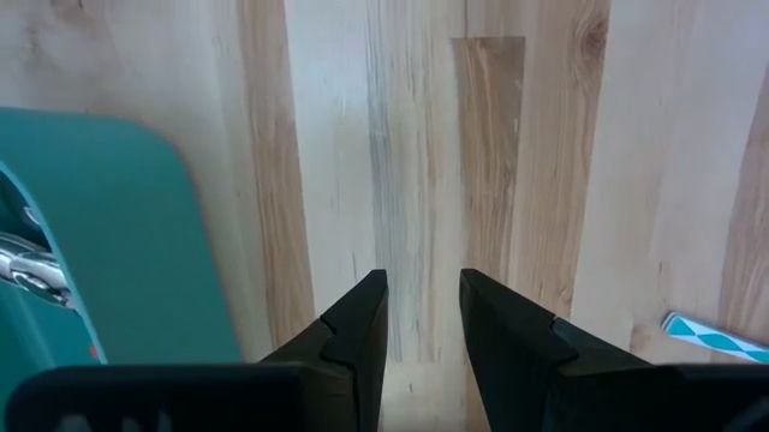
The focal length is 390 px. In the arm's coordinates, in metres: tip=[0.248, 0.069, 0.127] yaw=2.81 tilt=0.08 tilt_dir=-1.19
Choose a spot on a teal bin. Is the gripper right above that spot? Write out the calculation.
Teal bin: at (97, 174)
Spot straight below the gripper: (417, 190)
Error right in the picture ≈ -0.132 m
Error up in the picture ≈ 0.023 m
Picture right, in the arm's axes = (cos(yaw), sin(yaw)) = (cos(2.81), sin(2.81)) = (-0.946, 0.326)
Picture up, in the arm's axes = (-sin(yaw), cos(yaw)) = (-0.326, -0.946)
Move = error right × picture right + error up × picture up = -0.132 × (-0.946, 0.326) + 0.023 × (-0.326, -0.946) = (0.117, -0.065) m
Goal = tip + move = (0.248, 0.069) + (0.117, -0.065) = (0.365, 0.004) m
Length of the move = √(0.117² + (-0.065)²) = 0.134 m
Lined up (within 0.02 m)? 0.134 ≥ 0.02, so no
